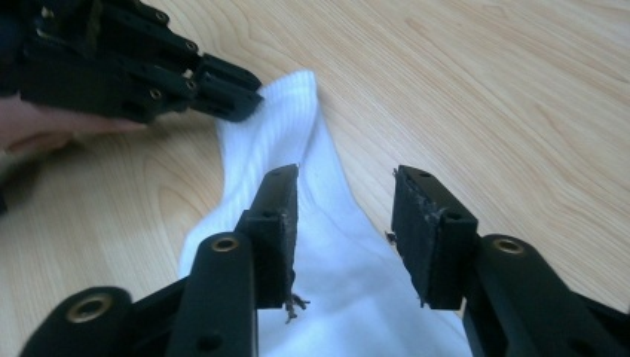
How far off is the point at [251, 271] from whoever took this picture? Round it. 0.06m.
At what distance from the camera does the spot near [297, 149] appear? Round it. 0.20m.
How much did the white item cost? Can't tell from the photo.
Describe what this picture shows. Black gripper jaws are in the foreground over a white fabric item with a ribbed end, which another black gripper is holding or touching above a light wood-grain surface.
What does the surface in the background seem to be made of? It seems to be made of light wood, or something with a wood-grain finish.
